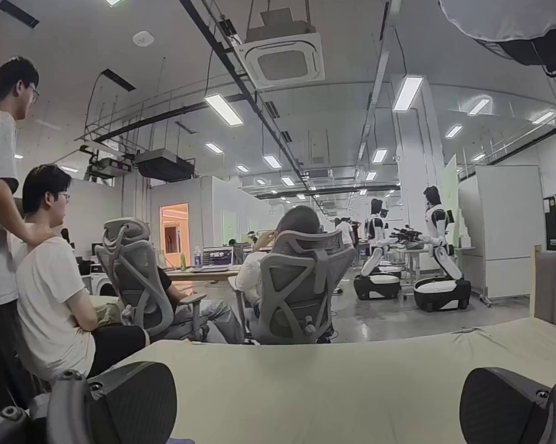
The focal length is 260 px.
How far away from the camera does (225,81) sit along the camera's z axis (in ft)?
18.39

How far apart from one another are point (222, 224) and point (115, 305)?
5892 millimetres

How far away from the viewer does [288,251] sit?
1194mm

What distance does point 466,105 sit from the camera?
18.489 feet

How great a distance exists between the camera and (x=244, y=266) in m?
1.27

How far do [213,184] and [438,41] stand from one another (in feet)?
22.29

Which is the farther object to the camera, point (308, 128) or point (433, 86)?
point (308, 128)

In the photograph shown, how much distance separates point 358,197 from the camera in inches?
315.41

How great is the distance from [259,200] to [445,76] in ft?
23.28

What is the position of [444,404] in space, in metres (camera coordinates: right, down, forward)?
(0.431, 0.490, 0.478)

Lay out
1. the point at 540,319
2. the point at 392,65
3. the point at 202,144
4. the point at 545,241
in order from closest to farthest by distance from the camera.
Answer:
the point at 540,319
the point at 545,241
the point at 392,65
the point at 202,144

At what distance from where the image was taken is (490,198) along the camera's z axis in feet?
8.18

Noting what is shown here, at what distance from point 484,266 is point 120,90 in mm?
8530

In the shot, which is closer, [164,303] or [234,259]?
[164,303]

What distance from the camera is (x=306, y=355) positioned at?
98.1cm

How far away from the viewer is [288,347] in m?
1.08

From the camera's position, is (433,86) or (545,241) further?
(433,86)

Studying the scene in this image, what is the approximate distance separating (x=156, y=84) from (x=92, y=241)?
14.524 feet

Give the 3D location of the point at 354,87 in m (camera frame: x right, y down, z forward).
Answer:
(1.910, -3.631, 6.160)

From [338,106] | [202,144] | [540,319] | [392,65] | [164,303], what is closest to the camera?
[540,319]

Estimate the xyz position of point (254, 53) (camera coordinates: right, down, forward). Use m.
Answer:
(-0.358, -2.098, 2.843)

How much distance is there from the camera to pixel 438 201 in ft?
9.27

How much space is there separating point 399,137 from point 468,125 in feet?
9.91
